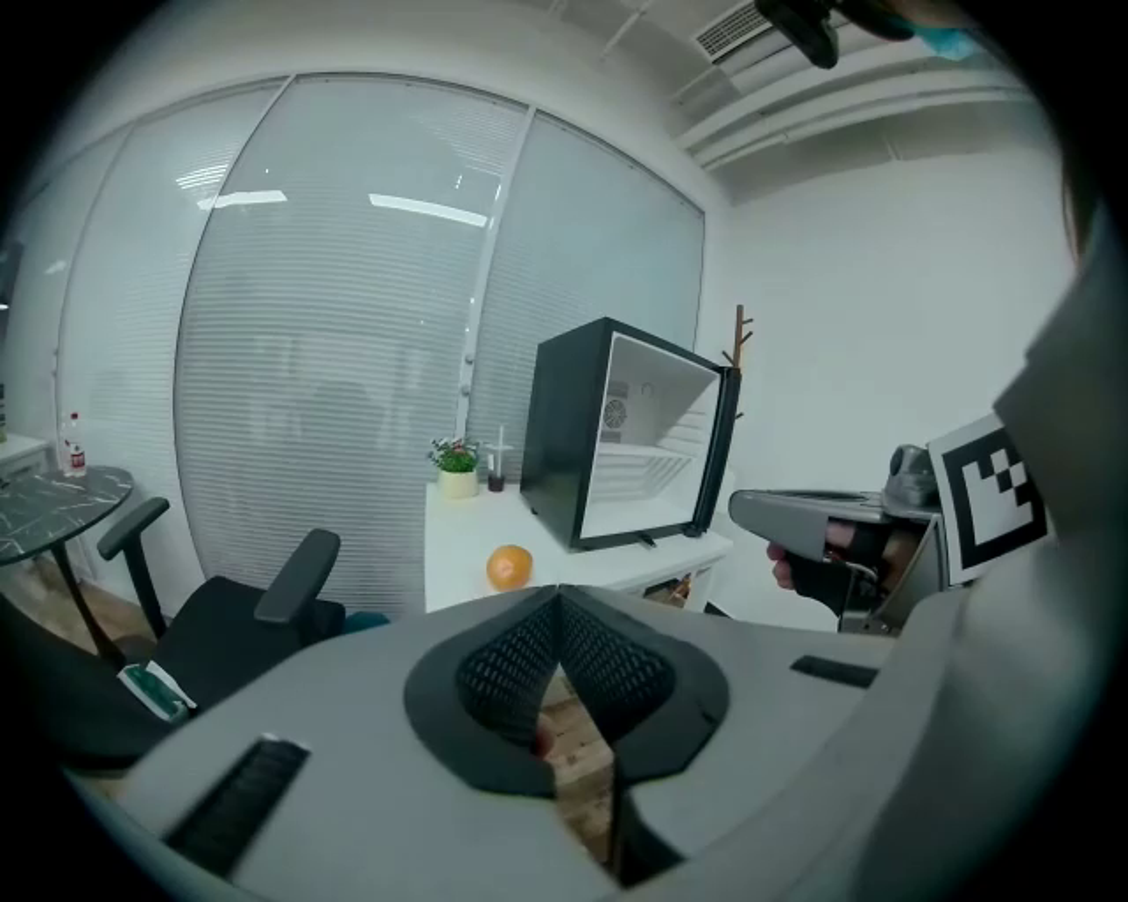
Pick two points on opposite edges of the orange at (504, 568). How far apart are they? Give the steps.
Physical size ≈ 7.2 cm
Edges: (487, 568), (533, 568)
Size in pixels = 533 - 487 = 46 px
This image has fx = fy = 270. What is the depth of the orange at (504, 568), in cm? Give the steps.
Distance = focal length · physical size / size in pixels = 270 · 7.2 / 46 = 42.3 cm
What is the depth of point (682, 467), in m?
0.74
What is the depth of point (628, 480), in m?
0.85
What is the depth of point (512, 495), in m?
0.85
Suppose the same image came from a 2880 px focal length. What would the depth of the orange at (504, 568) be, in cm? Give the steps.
Distance = focal length · physical size / size in pixels = 2880 · 7.2 / 46 = 450.8 cm
